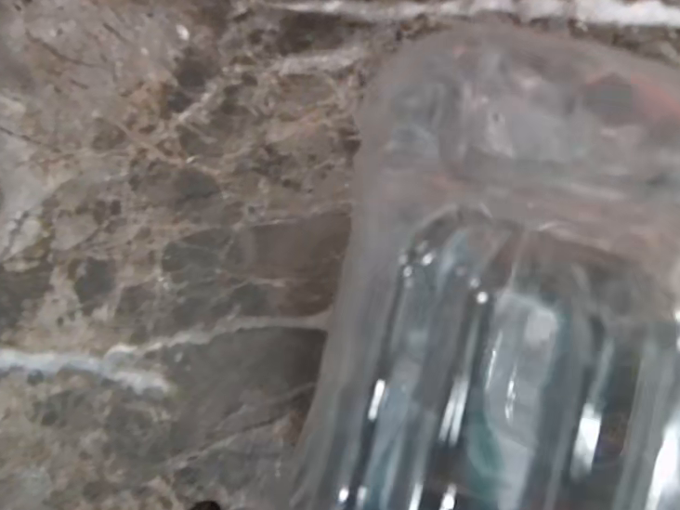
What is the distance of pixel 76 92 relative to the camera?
0.132 m

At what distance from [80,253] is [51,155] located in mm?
19

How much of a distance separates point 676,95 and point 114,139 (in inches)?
4.23

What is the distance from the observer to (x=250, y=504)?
0.432ft

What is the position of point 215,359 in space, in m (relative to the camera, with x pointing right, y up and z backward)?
(-0.022, -0.018, -0.131)

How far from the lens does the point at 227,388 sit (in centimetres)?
13.1

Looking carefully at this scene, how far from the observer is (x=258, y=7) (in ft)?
0.402

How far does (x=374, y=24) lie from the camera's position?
11.8cm

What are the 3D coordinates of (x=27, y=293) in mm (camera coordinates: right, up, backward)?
(-58, -6, -138)

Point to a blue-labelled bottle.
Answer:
[554,313]

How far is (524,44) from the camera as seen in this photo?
0.359 ft

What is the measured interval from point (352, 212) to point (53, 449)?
7.2 cm

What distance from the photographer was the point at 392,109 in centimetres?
11.6

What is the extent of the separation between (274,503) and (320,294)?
0.038m

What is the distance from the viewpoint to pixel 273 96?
0.405 ft
